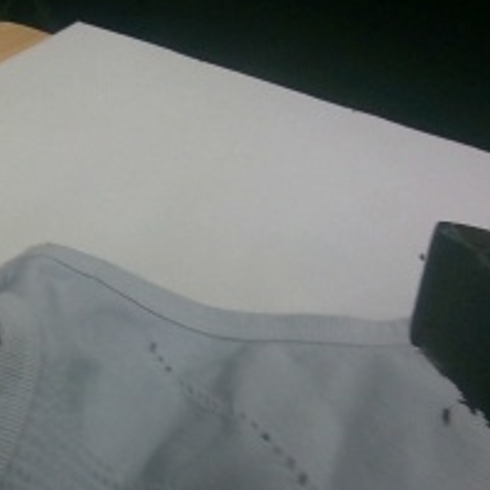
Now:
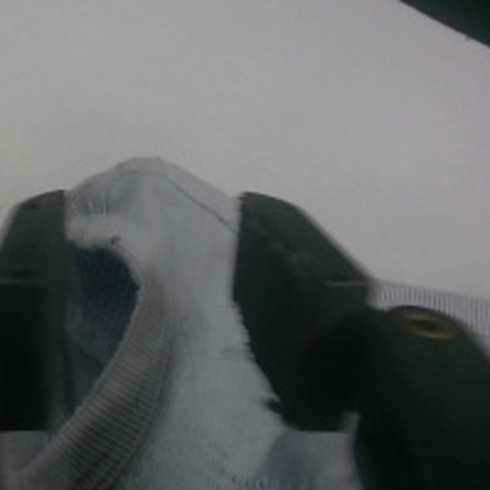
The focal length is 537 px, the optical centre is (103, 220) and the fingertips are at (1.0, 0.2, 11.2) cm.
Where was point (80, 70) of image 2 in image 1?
[13, 184]
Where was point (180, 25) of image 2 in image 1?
[99, 137]
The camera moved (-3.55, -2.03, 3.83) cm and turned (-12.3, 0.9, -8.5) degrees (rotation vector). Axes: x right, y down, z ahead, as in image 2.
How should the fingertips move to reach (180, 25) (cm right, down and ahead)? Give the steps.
Same point in image 1: (99, 137)
Lens distortion: small
Corrected for the turn = (99, 137) rotated by (12.3, -0.9, 8.5) degrees = (112, 13)
Shift in x = 112 - 180 = -68 px
Pixels from centre = 112 - 103 = 9 px
Depth = (focal length · move right - pixels from centre · move ahead) / shift = (537 · (-3.55) - 9 · 3.83) / (-68) = (-1906.35 - 34.47) / (-68) = -1940.82 / (-68) = 28.5 cm
Right of the camera = (x - centre x) · depth / focal length = (180 - 103) · 28.5 / 537 = 4.1 cm
Down from the camera = (y - centre y) · depth / focal length = (25 - 220) · 28.5 / 537 = -10.3 cm
From the fingertips = (right, down, depth) - fingertips = (4.1, -10.3, 28.5) - (1.0, 0.2, 11.2) = (3.1, -10.5, 17.3) cm
Is that point where the fingertips would close? no
